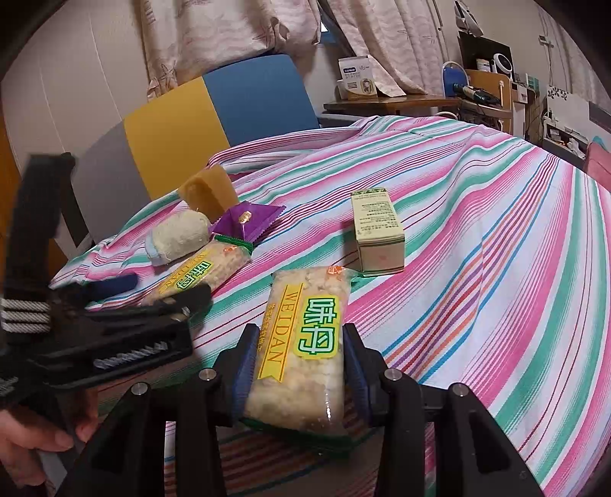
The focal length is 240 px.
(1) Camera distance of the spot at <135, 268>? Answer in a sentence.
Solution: The depth is 9.0 inches.
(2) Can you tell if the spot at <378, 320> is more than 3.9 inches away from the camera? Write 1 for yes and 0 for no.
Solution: 1
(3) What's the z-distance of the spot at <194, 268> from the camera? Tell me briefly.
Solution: Close to 6.9 inches.
